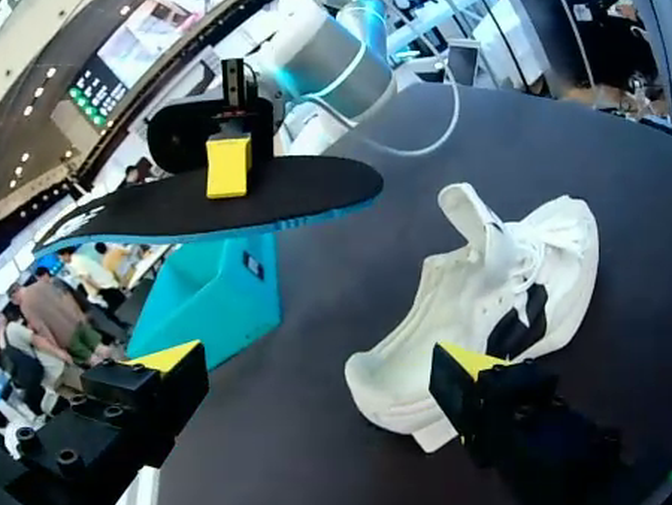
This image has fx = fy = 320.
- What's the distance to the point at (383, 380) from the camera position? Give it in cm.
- about 22.2 cm
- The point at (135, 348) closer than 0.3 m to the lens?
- no
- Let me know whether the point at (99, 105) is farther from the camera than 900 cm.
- no
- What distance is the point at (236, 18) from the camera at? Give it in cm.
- about 511.9 cm
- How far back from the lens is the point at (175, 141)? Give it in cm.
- about 23.2 cm
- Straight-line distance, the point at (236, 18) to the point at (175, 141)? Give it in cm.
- about 714.9 cm
